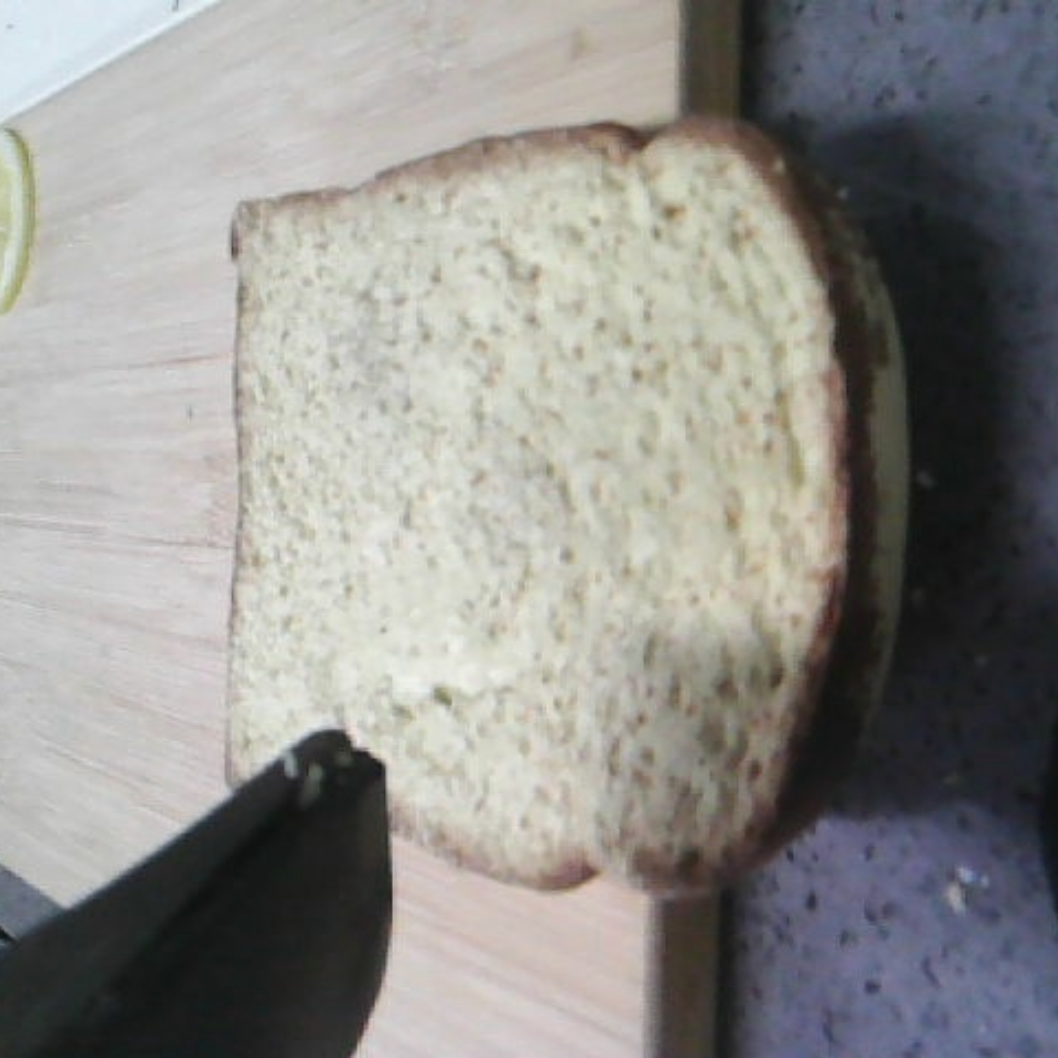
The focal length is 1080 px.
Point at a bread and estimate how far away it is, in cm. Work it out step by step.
Location: (571, 430)
Edges: (564, 883), (572, 130)
Size in pixels = sqrt((572 - 564)^2 + (883 - 130)^2) = 753 px
Physical size: about 11.0 cm
Distance from the camera = focal length * physical size / size in pixels = 1080 * 11.0 / 753 = 15.8 cm
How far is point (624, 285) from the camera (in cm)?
15.3
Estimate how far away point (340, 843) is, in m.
0.103
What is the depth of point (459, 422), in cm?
17.6
